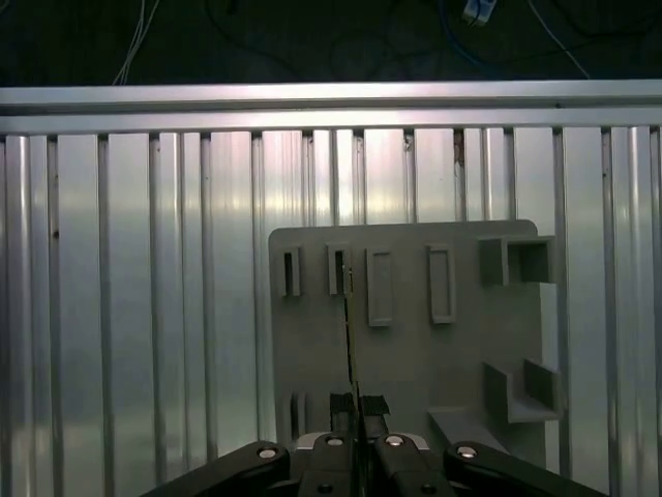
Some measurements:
[request] Work out how far the grey fixture plate at <414, 353> is from the camera's viewpoint. Measure in centimetres.
[reply] around 31.0 centimeters
[request] If I'm looking through this camera, how far away is the surface at <122, 309>? Measure in centimetres.
[reply] around 31.5 centimeters
[request] How far away does the surface at <425, 141> sit from the point where this was shot? Measure in centimetres.
[reply] around 32.1 centimeters
[request] How far off is the surface at <134, 371> from whoever took this picture? Measure in centimetres.
[reply] around 31.5 centimeters
[request] Distance, the surface at <425, 141> to the grey fixture plate at <414, 353>? Measure in centimetres.
[reply] around 16.5 centimeters
